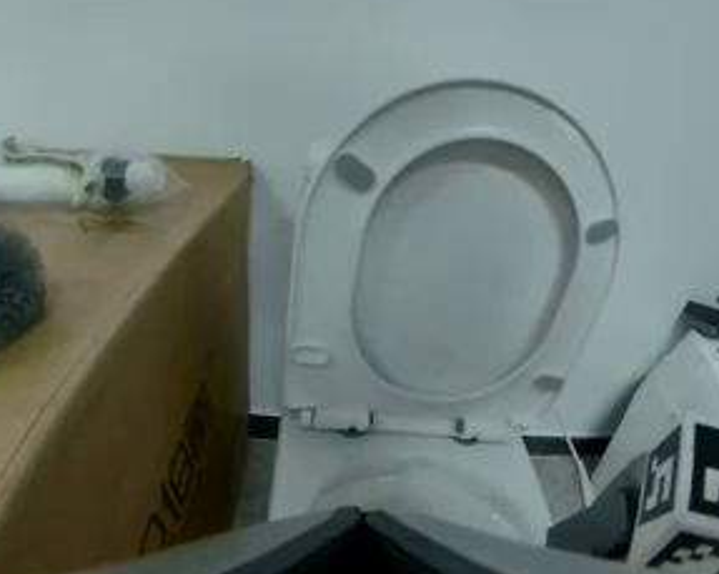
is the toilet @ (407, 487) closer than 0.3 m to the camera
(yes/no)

No.

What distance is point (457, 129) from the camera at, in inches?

12.8 in.

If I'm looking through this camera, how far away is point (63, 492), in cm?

15.2 cm.

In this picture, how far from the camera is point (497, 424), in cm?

47.8 cm.

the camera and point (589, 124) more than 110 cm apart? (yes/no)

No.

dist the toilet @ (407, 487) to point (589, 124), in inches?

24.9 in.

